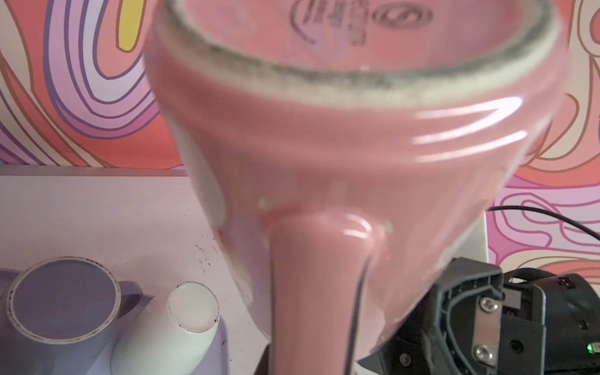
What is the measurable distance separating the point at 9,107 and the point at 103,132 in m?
0.11

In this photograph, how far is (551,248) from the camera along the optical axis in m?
0.52

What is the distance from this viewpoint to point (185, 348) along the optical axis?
0.867ft

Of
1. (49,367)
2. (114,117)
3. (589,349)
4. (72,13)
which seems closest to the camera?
(589,349)

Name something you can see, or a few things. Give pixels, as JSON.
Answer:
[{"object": "handle", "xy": [313, 324]}]

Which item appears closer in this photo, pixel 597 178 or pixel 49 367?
pixel 49 367

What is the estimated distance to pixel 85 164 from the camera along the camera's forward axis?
46.9 cm

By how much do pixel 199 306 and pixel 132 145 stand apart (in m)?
0.34

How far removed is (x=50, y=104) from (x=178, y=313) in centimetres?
31.6

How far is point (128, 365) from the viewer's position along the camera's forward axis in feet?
0.92

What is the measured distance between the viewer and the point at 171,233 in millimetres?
463

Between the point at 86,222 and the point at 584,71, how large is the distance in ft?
2.65

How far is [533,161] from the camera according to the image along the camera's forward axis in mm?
537

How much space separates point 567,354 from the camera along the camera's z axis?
0.18 meters

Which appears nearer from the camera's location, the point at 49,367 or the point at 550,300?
the point at 550,300

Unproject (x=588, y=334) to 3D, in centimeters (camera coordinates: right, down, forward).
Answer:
(18.1, 8.6, 17.9)

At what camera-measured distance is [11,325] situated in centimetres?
20.4

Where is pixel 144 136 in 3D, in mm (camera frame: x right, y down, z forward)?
(-265, -80, 507)
